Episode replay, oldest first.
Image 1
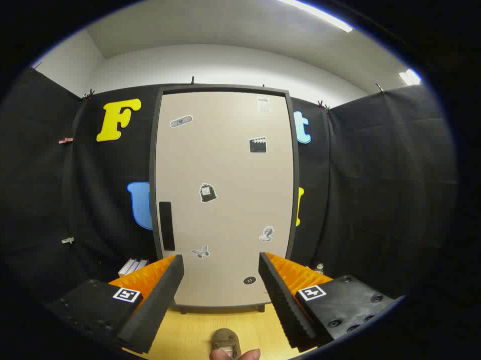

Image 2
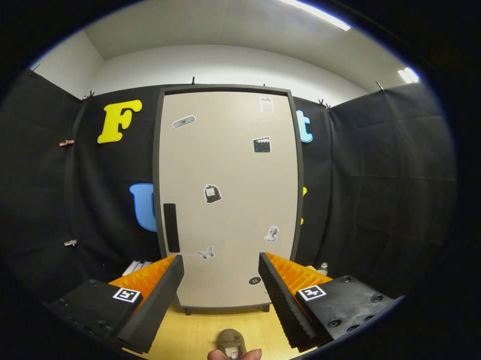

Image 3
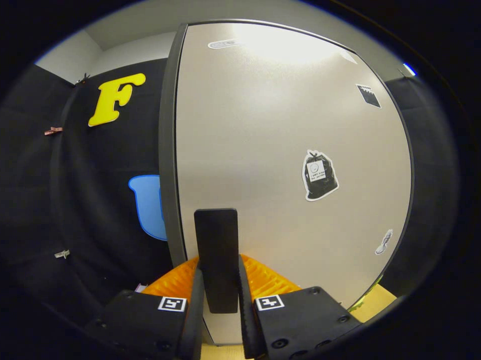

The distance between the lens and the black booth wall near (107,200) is fifty-three centimetres.
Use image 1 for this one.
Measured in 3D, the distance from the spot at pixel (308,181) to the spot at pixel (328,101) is ninety-four centimetres.
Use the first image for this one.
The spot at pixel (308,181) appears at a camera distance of one hundred eight centimetres.
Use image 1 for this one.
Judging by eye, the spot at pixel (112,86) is seventy-two centimetres from the camera.
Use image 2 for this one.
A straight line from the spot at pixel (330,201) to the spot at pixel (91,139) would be one hundred seventy-two centimetres long.
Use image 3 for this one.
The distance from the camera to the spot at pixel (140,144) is fifty-seven centimetres.
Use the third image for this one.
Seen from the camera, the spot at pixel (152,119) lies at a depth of fifty-seven centimetres.
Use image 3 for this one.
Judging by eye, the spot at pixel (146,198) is fifty-four centimetres from the camera.
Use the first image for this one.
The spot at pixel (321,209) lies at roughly one hundred eleven centimetres from the camera.
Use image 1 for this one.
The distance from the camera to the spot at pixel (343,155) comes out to ninety-nine centimetres.
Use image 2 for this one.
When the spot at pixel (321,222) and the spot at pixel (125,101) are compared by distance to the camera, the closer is the spot at pixel (125,101).
